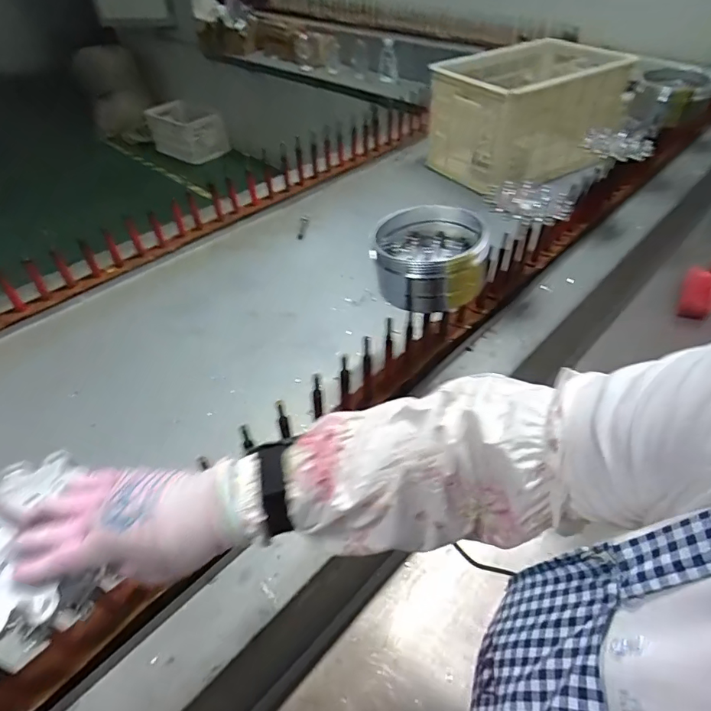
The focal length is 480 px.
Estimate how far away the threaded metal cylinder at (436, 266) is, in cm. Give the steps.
Endpoints: (370, 254), (488, 254)
Physical span ≈ 16.9 cm
Span in the image = 488 − 370 = 118 px
Distance from the camera = focal length × physical span / span in the image = 480 × 16.9 / 118 = 68.7 cm
